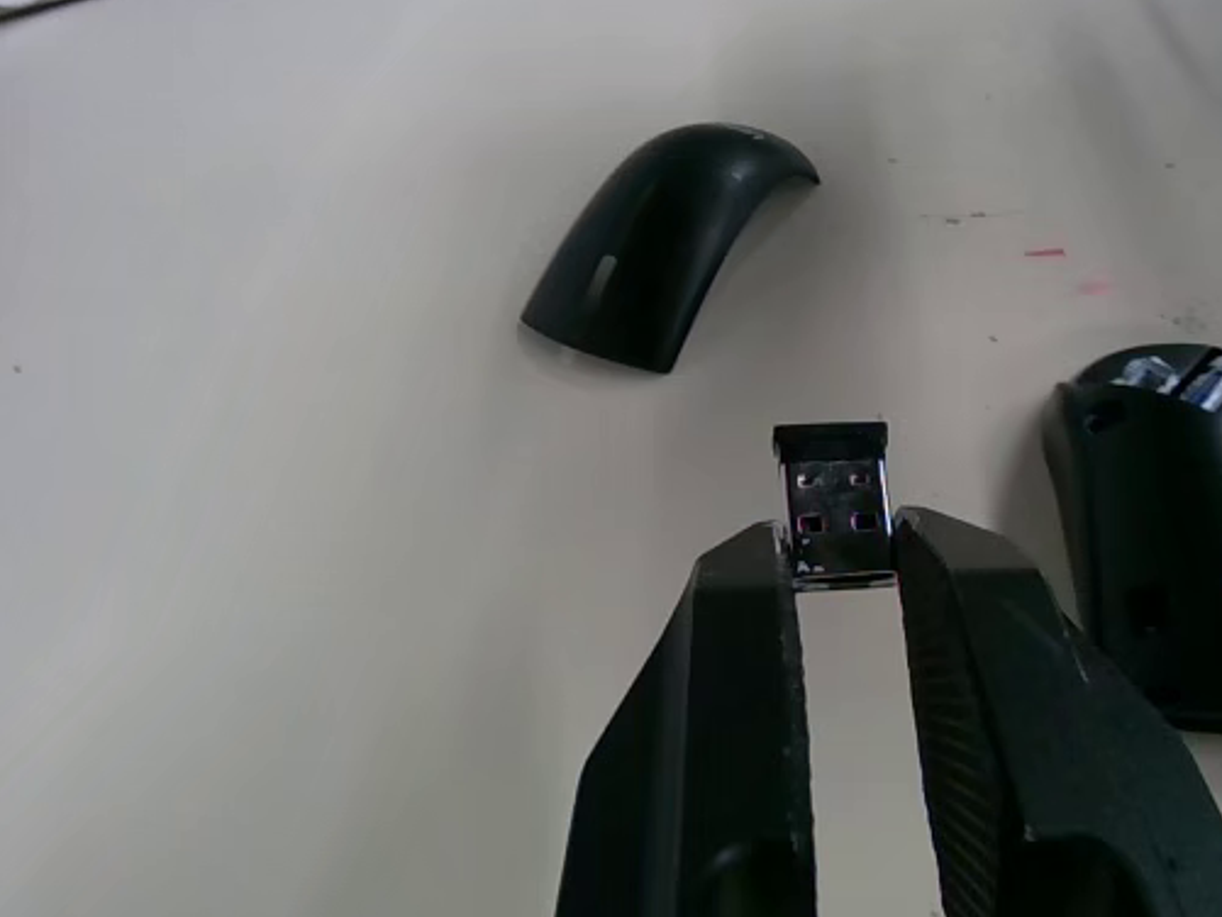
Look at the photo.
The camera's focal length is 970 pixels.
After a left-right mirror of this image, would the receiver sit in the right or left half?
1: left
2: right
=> 1: left
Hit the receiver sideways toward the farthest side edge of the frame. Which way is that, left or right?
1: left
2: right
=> 1: left
